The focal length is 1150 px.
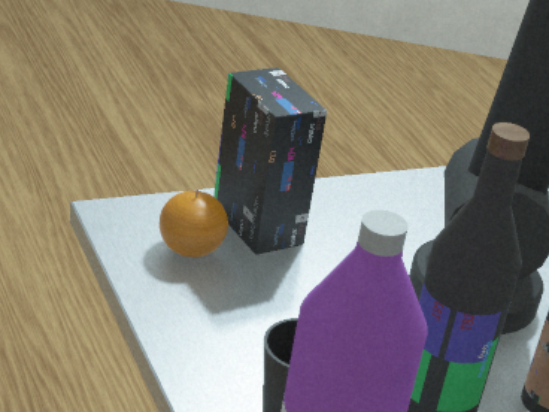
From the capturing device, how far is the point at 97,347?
209.9cm

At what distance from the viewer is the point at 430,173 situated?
4.739 feet

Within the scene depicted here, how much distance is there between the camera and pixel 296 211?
1235 millimetres

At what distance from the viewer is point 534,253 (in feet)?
3.679

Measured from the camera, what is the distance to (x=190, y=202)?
3.903ft

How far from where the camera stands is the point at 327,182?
4.563ft

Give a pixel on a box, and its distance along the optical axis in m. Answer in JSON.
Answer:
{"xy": [269, 158], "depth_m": 1.178}

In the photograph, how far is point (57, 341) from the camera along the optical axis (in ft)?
6.887
